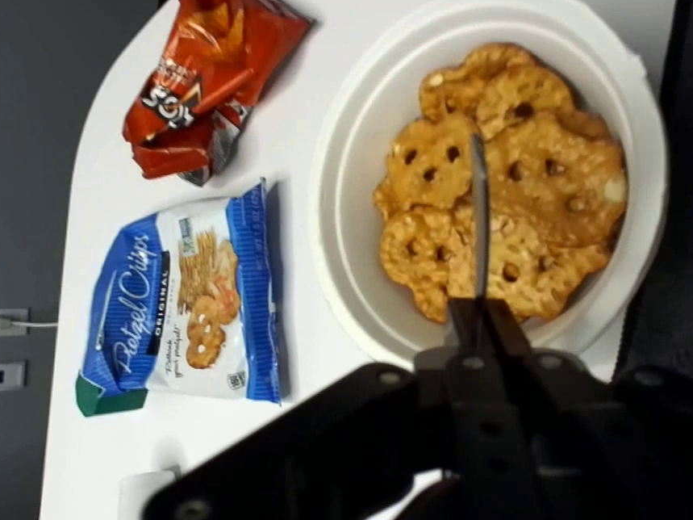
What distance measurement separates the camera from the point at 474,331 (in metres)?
0.143

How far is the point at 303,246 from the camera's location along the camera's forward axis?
1.201 ft

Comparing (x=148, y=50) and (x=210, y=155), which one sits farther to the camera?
(x=148, y=50)

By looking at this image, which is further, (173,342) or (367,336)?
(173,342)

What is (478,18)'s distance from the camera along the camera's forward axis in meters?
0.227

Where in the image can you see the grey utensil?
[481,228]

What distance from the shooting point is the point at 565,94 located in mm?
228

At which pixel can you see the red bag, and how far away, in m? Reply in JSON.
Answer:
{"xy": [213, 82], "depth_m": 0.376}

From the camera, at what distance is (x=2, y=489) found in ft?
5.081

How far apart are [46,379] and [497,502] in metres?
1.771

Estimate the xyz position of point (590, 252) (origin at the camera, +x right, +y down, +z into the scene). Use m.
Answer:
(0.092, -0.003, 0.219)

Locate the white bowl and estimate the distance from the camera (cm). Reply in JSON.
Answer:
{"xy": [351, 212], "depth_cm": 28.3}

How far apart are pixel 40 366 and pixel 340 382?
1712 mm

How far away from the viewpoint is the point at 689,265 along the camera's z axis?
216mm

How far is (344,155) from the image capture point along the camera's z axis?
0.904 ft

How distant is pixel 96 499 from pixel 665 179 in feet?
1.718

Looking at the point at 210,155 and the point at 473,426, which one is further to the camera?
the point at 210,155

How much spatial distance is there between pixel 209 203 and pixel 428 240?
180 mm

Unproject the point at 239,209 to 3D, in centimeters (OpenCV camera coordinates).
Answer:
(-6.6, -3.1, 37.0)

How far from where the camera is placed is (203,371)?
378 millimetres
